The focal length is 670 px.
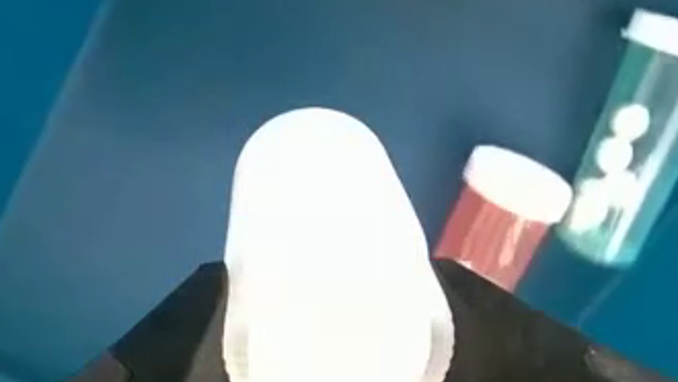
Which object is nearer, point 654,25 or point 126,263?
point 654,25

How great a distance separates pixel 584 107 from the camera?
194 mm

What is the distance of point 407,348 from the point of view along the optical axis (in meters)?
0.086

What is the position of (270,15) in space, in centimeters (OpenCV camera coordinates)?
(-1.9, -4.7, 17.8)

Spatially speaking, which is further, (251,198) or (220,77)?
(220,77)

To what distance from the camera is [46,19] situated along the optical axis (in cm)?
14.3

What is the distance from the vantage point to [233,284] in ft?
0.308

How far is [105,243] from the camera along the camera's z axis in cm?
19.6

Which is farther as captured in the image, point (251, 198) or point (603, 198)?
point (603, 198)

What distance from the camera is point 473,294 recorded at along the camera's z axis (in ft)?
0.309

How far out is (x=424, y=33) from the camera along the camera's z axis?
184 millimetres

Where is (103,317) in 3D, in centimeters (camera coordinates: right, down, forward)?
(-7.4, 4.0, 20.4)

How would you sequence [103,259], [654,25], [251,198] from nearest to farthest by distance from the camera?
[251,198], [654,25], [103,259]

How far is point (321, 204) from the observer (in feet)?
0.334

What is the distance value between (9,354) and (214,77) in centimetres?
11.3

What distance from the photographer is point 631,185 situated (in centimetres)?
18.7

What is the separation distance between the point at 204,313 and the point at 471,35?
0.129 metres

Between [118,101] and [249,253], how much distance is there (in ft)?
0.346

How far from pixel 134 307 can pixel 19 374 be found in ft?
0.154

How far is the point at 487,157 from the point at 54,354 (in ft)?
0.482

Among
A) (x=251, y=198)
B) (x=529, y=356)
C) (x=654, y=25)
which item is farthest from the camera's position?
(x=654, y=25)

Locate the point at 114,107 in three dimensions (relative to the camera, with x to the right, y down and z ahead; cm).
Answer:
(-6.3, -2.3, 18.2)
